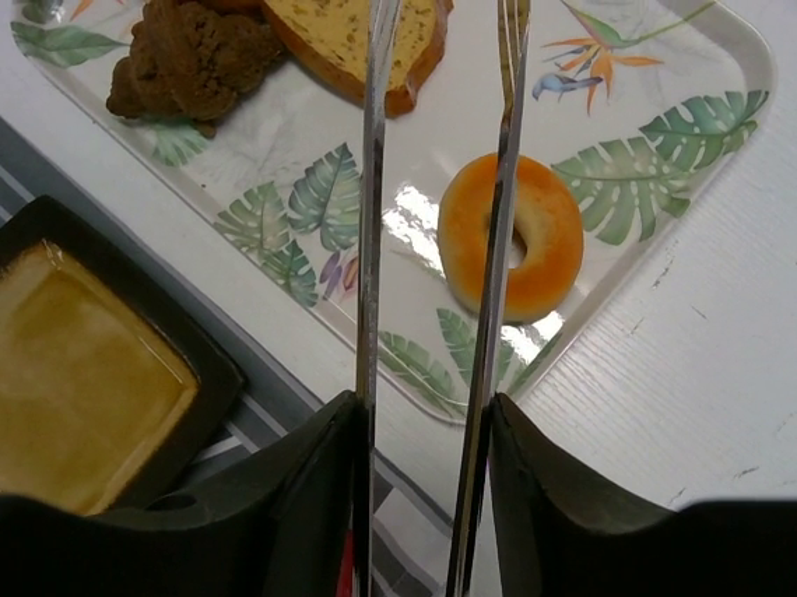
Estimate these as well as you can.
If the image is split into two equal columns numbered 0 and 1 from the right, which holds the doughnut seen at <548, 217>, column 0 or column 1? column 0
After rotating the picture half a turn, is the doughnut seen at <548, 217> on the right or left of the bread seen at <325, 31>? left
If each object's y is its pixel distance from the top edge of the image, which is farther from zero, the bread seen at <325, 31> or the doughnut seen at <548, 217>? the doughnut
